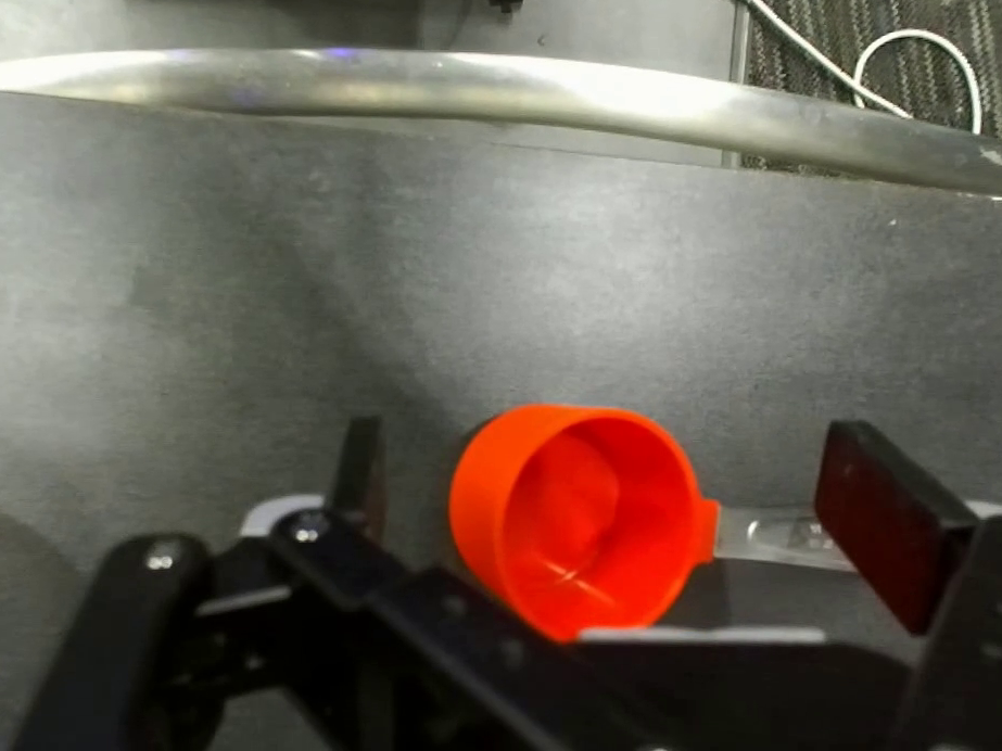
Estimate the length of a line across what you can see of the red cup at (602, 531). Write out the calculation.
Physical size: about 6.0 cm
Endpoints: (482, 428), (677, 595)
Size in the image = sqrt((677 - 482)^2 + (595 - 428)^2) = 257 px
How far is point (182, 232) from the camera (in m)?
0.215
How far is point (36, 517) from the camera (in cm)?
21.1
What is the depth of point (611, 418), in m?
0.181
